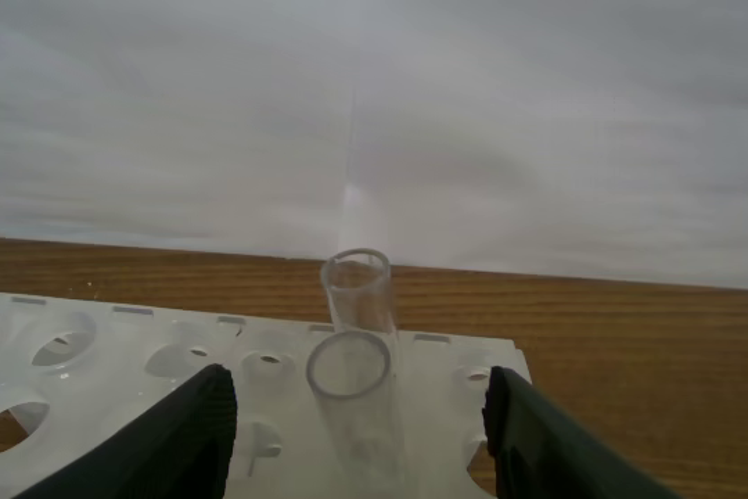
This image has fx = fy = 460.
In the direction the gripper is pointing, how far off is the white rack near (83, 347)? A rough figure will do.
Roughly 0.03 m.

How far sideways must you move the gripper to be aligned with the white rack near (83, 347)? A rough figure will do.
That's 0.08 m left.

